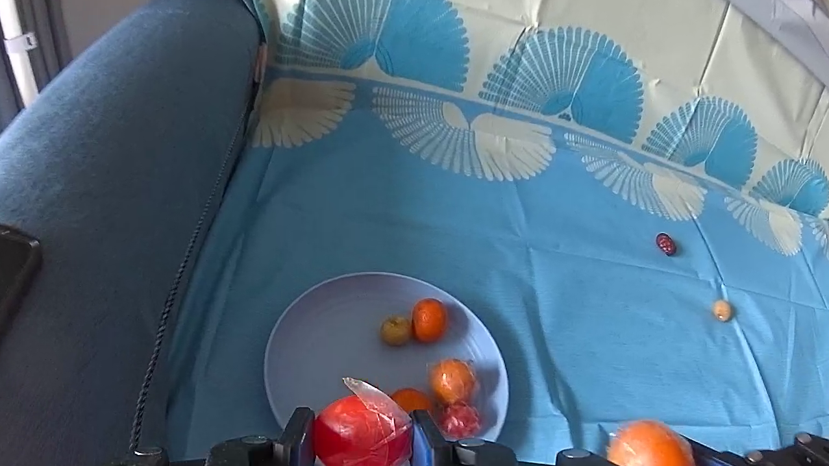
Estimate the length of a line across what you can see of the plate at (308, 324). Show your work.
Real size ≈ 19.6 cm
Opposite edges: (266, 346), (503, 360)
Size in pixels = √((503 − 266)² + (360 − 346)²) = 237 px
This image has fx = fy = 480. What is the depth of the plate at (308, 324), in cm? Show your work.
Depth = focal length × real size / size in pixels = 480 × 19.6 / 237 = 39.7 cm
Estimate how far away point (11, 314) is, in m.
0.21
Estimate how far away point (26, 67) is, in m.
0.54
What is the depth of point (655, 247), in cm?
55.0
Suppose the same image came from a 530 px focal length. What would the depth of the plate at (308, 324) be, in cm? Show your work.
Depth = focal length × real size / size in pixels = 530 × 19.6 / 237 = 43.8 cm
